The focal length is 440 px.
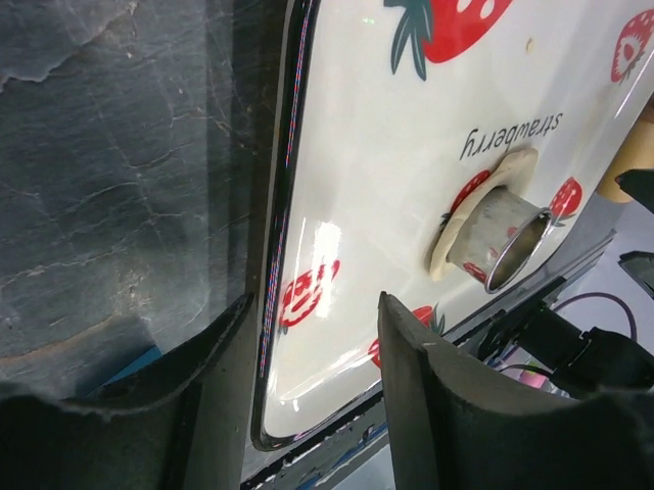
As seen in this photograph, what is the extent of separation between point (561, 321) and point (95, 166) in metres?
0.57

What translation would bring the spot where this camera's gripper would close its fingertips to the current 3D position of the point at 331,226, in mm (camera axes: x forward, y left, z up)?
(33, -5, 27)

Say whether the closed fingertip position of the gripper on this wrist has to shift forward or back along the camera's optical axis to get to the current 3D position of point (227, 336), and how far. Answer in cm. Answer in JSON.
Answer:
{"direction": "back", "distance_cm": 4.7}

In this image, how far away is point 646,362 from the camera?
484 millimetres

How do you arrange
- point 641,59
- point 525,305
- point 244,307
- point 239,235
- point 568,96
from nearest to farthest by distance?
point 244,307 < point 239,235 < point 568,96 < point 641,59 < point 525,305

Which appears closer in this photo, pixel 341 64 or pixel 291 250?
pixel 341 64

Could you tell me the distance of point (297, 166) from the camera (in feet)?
0.49

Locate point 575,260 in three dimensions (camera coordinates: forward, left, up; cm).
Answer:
(63.3, -35.6, -2.3)

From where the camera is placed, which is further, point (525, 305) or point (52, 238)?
point (525, 305)

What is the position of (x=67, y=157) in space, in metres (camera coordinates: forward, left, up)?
(0.103, 0.061, 0.021)

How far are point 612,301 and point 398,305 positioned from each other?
32.49 inches

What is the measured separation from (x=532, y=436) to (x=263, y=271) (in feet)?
0.44

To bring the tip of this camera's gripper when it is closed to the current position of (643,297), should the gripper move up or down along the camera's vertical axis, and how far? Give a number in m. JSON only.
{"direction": "down", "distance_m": 0.070}

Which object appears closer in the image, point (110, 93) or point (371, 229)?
point (110, 93)

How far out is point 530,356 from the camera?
599 millimetres

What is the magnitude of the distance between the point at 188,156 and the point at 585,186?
0.40 meters

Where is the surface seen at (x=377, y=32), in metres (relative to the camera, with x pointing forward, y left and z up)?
(0.139, -0.016, 0.067)

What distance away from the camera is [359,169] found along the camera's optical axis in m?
0.17

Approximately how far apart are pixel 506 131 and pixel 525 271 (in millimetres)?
252

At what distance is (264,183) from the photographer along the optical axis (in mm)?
149

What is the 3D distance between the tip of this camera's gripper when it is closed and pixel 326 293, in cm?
6.1

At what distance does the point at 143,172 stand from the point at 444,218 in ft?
0.58

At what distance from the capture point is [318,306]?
212 mm

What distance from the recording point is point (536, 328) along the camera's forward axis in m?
0.55

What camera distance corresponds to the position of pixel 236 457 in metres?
0.10

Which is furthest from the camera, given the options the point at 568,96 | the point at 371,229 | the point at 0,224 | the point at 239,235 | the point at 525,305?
the point at 525,305

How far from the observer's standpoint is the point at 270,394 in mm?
220
